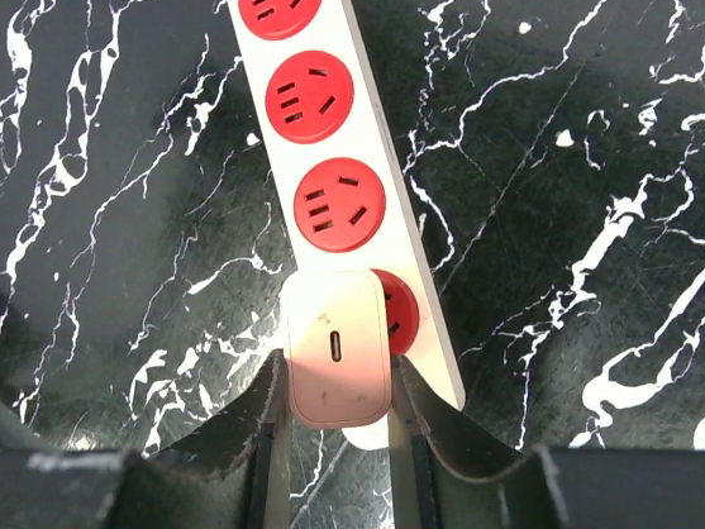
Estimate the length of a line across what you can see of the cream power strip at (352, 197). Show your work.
Actual size ~ 4.9 cm
Edges: (285, 217), (404, 183)
Size in pixels = sqrt((404 - 285)**2 + (217 - 183)**2) = 124 px
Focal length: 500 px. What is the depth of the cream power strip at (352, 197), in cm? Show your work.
Depth = focal length * actual size / size in pixels = 500 * 4.9 / 124 = 19.8 cm
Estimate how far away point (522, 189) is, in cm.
19.9
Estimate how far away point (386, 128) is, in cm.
20.1
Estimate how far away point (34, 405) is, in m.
0.270
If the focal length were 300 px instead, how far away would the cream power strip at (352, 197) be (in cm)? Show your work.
Depth = focal length * actual size / size in pixels = 300 * 4.9 / 124 = 11.9 cm
